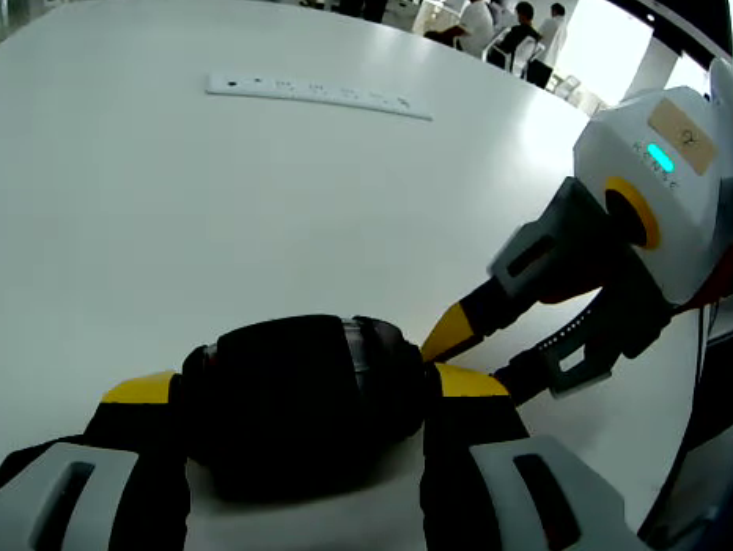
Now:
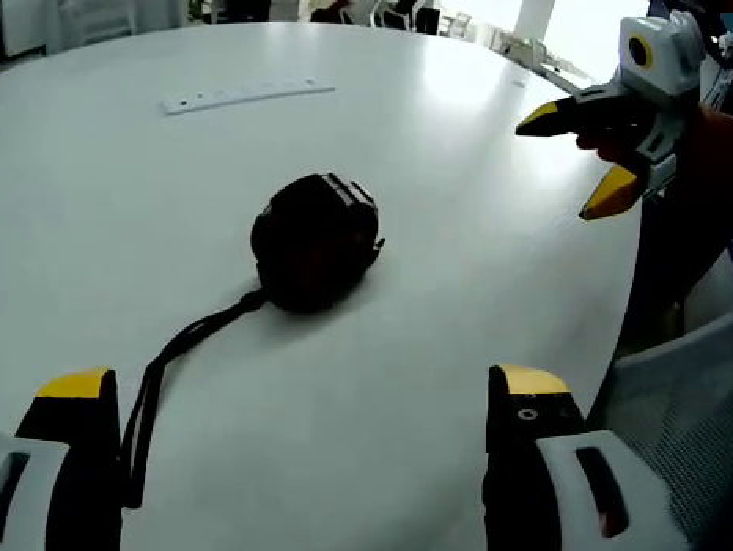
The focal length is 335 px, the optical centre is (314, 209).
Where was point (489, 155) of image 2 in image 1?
hidden
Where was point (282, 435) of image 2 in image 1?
out of view
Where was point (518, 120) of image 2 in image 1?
hidden
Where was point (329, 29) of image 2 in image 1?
[441, 50]
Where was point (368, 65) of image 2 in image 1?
[476, 103]
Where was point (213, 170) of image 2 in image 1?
[228, 190]
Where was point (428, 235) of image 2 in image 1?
hidden
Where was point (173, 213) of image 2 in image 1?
[145, 239]
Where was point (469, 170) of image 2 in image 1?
hidden
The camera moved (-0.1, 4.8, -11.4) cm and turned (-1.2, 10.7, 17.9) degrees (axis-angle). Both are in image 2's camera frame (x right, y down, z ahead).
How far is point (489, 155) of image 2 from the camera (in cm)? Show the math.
Same point in image 1: hidden, so can't triangulate
Estimated depth ~ 47.2 cm
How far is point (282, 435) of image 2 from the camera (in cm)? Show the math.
Same point in image 1: out of view, so can't triangulate
Estimated depth ~ 16.3 cm
